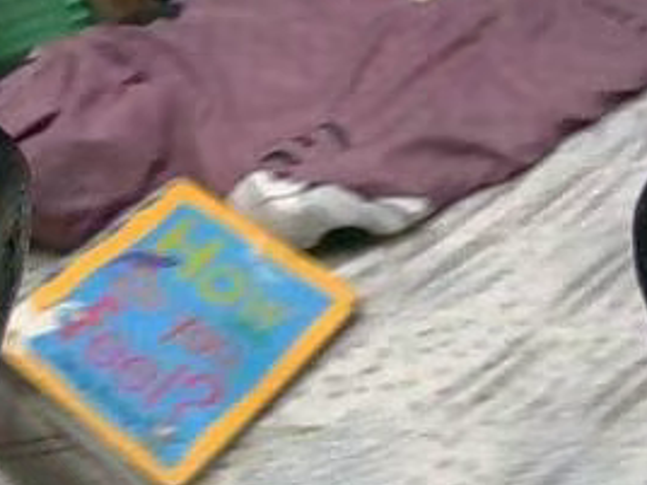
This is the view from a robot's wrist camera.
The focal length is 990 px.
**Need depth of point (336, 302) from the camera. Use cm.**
64.4 cm.

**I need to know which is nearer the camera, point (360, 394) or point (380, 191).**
Point (360, 394).

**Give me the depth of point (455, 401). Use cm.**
60.5 cm.

